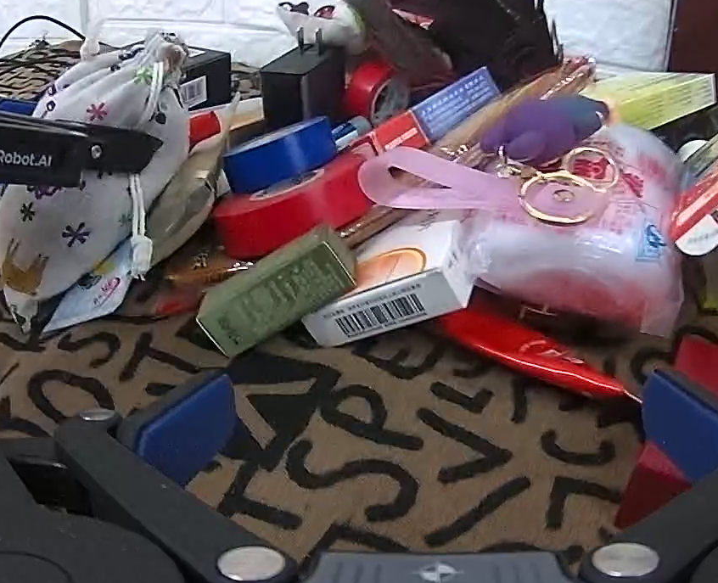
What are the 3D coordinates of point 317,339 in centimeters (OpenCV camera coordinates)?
(-1.6, 1.9, 24.8)

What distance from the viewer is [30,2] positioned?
2.276 ft

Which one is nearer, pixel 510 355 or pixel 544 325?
pixel 510 355

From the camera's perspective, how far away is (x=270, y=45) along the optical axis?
1.922 ft

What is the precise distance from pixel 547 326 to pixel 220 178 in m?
0.164

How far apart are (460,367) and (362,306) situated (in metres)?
0.044

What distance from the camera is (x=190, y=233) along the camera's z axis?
0.276 meters

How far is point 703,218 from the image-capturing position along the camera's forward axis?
18.5 cm

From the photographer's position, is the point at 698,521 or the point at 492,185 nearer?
the point at 698,521

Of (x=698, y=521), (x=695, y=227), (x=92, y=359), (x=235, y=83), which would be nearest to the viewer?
(x=698, y=521)

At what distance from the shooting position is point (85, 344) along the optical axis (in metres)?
0.254

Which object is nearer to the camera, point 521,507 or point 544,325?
point 521,507

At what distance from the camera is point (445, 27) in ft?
1.111

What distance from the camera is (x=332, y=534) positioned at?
7.24 inches

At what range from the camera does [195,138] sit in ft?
1.041

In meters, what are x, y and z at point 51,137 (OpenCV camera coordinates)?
(-0.107, -0.050, 0.194)

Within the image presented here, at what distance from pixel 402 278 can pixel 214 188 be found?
0.114 metres

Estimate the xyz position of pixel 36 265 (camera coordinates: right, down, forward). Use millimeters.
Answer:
(-142, -8, 252)

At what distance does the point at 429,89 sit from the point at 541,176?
15.7cm

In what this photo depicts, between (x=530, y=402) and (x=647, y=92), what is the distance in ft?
0.649

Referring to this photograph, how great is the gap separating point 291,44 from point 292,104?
0.877 ft

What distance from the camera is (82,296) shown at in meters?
0.270

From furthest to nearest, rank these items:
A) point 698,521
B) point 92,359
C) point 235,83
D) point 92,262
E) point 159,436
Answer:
point 235,83 > point 92,262 > point 92,359 > point 159,436 > point 698,521
